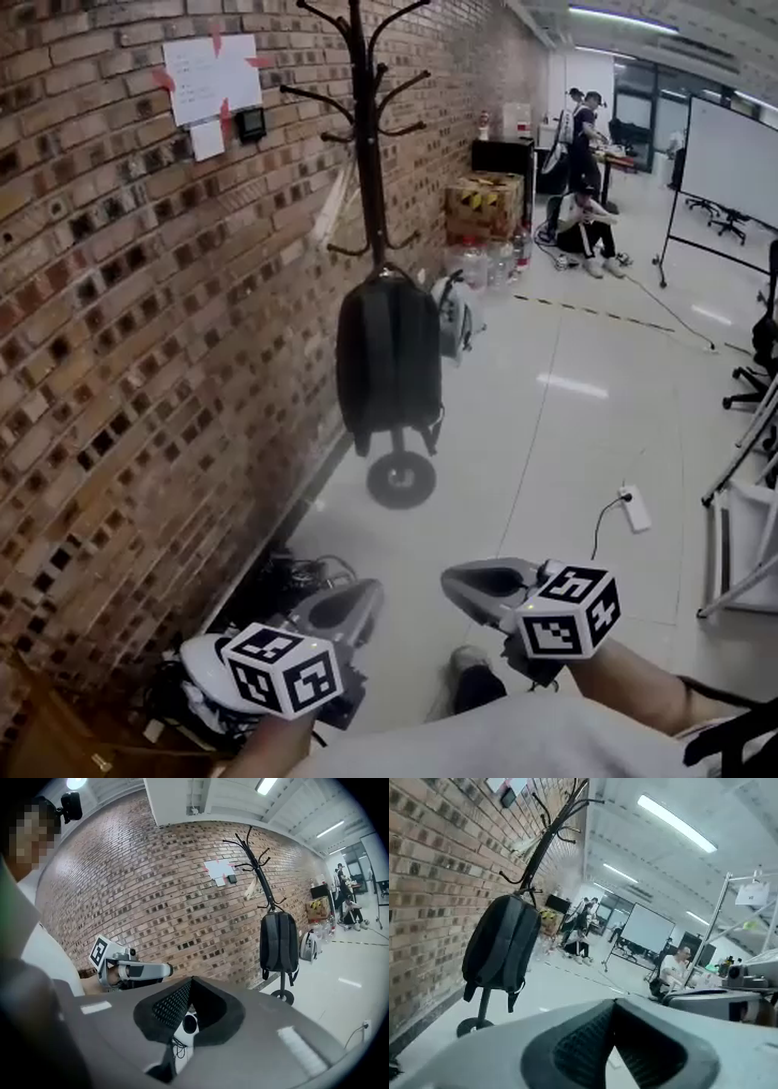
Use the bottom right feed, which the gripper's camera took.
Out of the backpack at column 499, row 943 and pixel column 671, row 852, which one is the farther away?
pixel column 671, row 852
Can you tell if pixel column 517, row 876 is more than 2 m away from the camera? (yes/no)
no
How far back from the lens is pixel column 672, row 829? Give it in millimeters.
2114 mm
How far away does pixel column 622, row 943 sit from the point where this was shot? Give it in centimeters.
406.4 cm
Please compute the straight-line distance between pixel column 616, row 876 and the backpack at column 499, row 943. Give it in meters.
3.965 m
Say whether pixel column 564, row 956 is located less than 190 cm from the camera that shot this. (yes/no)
no
